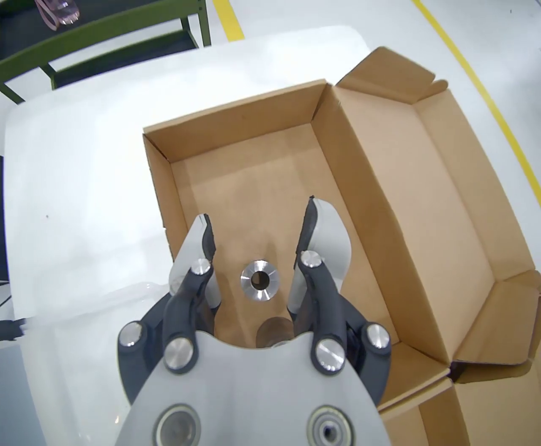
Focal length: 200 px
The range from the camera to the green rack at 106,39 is 52.3 centimeters.
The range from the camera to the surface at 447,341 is 17.1 centimeters.
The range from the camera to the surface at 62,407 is 20.2 centimeters.
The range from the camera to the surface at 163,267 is 24.2 centimeters.
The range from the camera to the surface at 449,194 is 27.3 centimeters.
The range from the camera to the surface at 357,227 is 24.9 centimeters.
